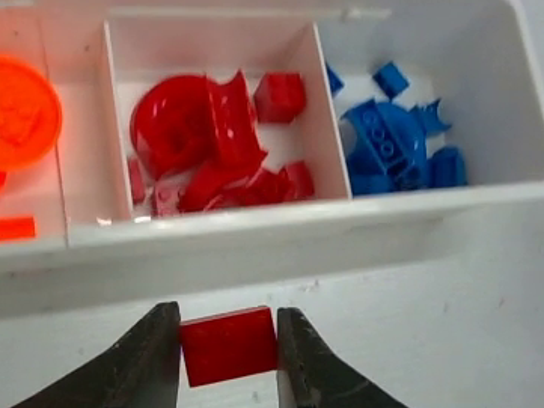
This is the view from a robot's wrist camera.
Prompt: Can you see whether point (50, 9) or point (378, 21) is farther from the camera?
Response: Point (378, 21), it's more distant.

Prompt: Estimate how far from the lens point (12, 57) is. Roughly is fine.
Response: About 23 centimeters.

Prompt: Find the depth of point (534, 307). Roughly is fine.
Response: Somewhere near 30 centimeters.

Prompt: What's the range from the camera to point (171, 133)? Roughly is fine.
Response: 24 centimeters from the camera.

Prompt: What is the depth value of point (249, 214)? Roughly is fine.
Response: I'd estimate 20 centimeters.

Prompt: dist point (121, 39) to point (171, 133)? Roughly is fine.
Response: It comes to 4 centimeters.

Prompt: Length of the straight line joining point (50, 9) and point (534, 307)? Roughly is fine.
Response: About 26 centimeters.

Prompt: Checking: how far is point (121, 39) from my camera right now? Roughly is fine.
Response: About 24 centimeters.

